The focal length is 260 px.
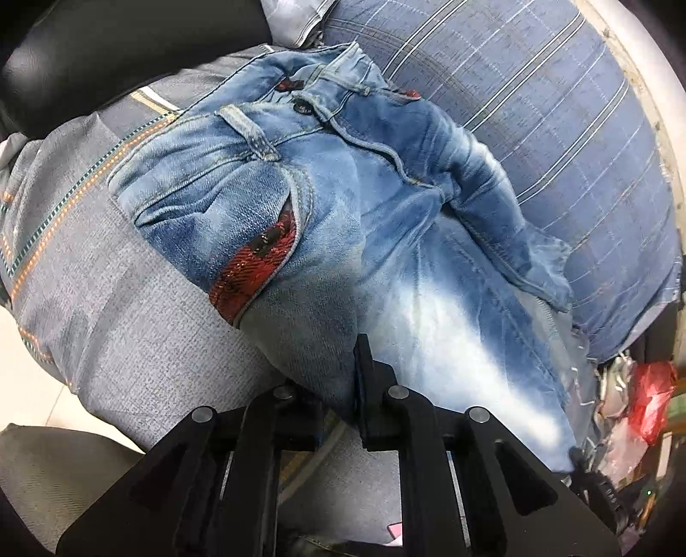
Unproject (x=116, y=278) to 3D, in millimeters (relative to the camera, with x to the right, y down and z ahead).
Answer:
(-123, -1, 107)

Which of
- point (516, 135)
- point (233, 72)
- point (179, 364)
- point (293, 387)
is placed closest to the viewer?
point (293, 387)

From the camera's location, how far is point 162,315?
116mm

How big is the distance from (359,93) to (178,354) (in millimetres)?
241

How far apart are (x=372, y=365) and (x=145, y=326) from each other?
11.5 cm

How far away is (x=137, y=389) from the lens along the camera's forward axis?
0.322 feet

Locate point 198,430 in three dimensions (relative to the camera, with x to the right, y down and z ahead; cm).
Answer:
(-3.8, 4.1, 5.5)

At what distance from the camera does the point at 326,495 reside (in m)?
0.129

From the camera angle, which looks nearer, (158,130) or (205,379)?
(205,379)

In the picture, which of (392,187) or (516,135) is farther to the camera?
(516,135)

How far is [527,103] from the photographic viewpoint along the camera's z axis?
264 millimetres

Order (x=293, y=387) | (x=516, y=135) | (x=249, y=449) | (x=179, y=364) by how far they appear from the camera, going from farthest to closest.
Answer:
(x=516, y=135)
(x=179, y=364)
(x=293, y=387)
(x=249, y=449)

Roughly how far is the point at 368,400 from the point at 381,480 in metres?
0.127

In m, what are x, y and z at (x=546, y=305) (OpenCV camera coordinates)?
(0.322, 0.038, 0.317)

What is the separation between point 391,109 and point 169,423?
0.279 metres

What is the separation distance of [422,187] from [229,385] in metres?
0.195

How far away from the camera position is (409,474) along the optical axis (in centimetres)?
4.6

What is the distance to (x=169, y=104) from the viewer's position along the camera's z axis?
15.0cm

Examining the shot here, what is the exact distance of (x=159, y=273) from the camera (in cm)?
12.0

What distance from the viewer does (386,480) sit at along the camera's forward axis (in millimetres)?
146

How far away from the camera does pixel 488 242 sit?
0.755 feet

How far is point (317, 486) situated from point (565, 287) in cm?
41.5

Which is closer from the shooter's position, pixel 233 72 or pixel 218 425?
pixel 218 425
